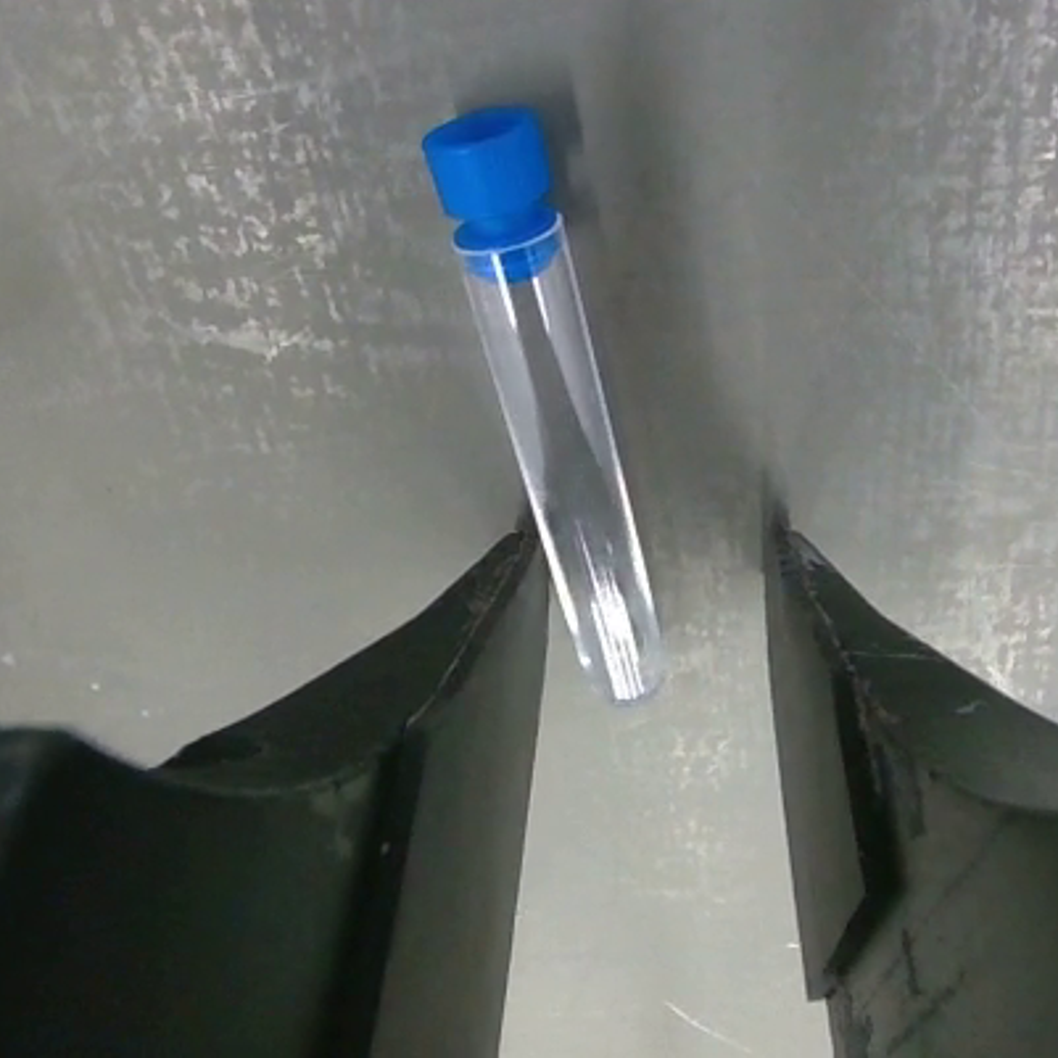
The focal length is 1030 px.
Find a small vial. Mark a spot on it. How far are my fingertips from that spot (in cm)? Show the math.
Where the fingertips would meet: pixel (653, 559), depth ≈ 14.9 cm
Small vial: pixel (489, 162), depth ≈ 11.1 cm
Forward = object depth - fingertip depth = 11.1 - 14.9 = -3.8 cm
Right of the fingertips ≈ -1.8 cm
Down from the fingertips ≈ -4.7 cm
Distance = sqrt(forward^2 + right^2 + down^2) = sqrt((-3.8)^2 + (-1.8)^2 + (-4.7)^2) = 6.3 cm
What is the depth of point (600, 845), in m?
0.185
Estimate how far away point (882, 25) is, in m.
0.112
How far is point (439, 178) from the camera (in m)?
0.113
